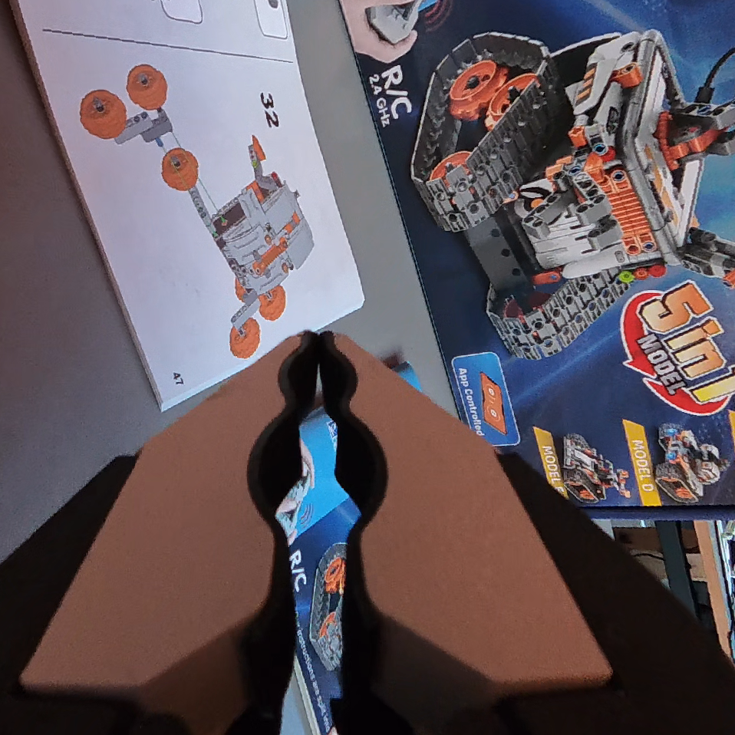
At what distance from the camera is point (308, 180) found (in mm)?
252

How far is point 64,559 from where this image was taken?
0.075 m

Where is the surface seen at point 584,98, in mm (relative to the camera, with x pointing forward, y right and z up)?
(263, 86, 108)

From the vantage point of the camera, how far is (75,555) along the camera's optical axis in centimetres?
7.6

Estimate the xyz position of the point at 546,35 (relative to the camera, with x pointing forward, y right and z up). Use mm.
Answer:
(262, 71, 133)

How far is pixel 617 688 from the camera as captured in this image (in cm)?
6.4

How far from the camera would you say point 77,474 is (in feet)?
0.485

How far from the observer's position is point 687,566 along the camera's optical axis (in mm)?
1809

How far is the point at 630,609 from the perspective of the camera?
0.073 meters

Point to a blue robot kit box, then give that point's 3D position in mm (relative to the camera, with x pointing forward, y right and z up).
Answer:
[708, 101], at (245, 126, 98)

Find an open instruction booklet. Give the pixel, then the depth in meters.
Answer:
(166, 101), 0.190 meters

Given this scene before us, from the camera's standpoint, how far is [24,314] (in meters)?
0.143
